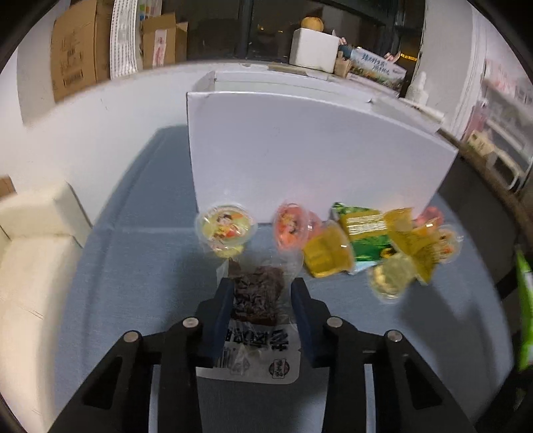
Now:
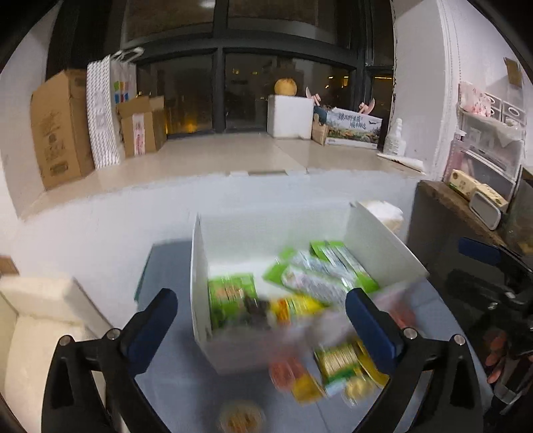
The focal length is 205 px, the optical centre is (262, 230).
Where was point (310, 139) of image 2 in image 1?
[332, 73]
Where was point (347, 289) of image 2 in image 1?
[369, 161]
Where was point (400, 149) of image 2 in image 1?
[422, 99]
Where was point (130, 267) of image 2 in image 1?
[129, 163]
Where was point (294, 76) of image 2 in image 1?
[322, 18]
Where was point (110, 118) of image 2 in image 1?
[133, 33]
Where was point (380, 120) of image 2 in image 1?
[404, 71]
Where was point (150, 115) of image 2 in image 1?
[173, 30]
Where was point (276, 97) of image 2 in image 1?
[303, 30]
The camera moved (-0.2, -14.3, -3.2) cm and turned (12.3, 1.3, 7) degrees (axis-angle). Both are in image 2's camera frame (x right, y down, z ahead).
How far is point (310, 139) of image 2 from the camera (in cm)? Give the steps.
Same point in image 1: (332, 73)
Lens distortion: too large to triangulate
Depth ≈ 79.1 cm
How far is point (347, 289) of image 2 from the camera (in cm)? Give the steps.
Same point in image 1: (369, 161)
Lens distortion: too large to triangulate
Depth ≈ 28.2 cm
